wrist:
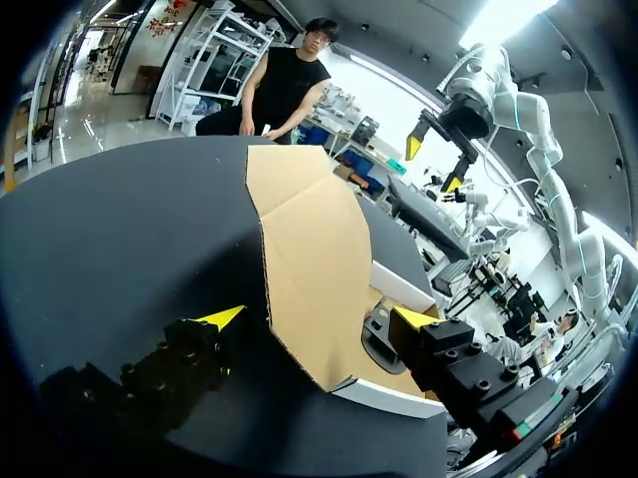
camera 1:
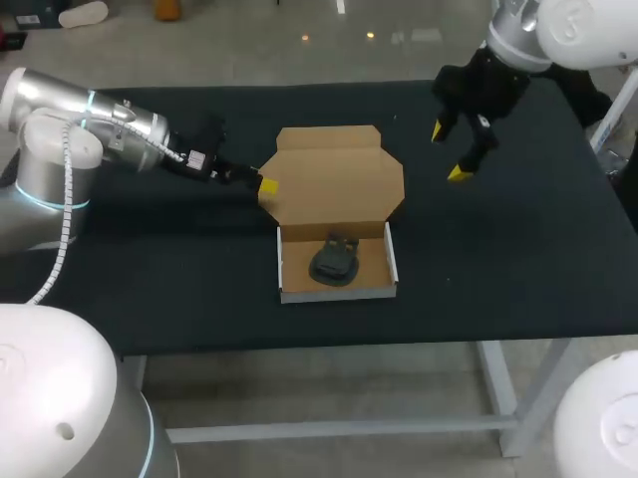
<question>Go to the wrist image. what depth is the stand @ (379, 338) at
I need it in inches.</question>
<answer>About 8.8 inches.</answer>
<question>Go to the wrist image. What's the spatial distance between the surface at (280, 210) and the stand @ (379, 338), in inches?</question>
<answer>About 7.6 inches.</answer>
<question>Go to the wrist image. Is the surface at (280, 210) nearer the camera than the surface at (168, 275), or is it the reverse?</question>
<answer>The surface at (280, 210).</answer>
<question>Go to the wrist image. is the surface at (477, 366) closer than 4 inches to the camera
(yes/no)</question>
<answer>Yes.</answer>
